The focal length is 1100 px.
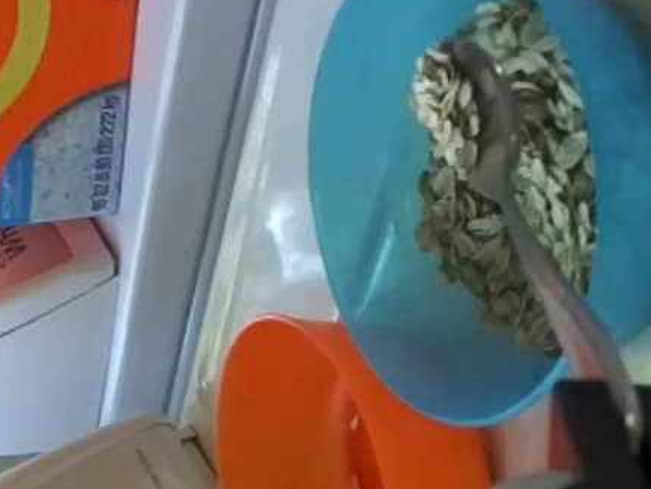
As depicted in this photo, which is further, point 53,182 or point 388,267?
point 53,182

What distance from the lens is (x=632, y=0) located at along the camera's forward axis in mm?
275

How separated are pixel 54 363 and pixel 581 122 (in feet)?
1.331

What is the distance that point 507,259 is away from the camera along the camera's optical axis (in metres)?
0.290

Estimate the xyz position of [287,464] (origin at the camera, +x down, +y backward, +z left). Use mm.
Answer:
(82, -408, 14)

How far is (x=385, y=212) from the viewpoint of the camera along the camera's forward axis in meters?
0.312

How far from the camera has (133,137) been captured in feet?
1.775

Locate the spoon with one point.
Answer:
(531, 247)

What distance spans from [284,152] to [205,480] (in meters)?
0.157

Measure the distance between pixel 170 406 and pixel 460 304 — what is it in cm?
38.3

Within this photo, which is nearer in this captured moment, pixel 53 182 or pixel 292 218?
pixel 292 218

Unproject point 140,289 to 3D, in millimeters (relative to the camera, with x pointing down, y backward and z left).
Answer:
(24, -583, 95)

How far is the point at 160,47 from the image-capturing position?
50.6cm

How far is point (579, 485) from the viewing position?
0.129m

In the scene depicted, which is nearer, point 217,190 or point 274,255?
point 274,255

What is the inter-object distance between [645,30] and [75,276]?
0.374 metres

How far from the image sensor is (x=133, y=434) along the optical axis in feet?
1.640

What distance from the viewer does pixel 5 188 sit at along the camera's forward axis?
20.90 inches
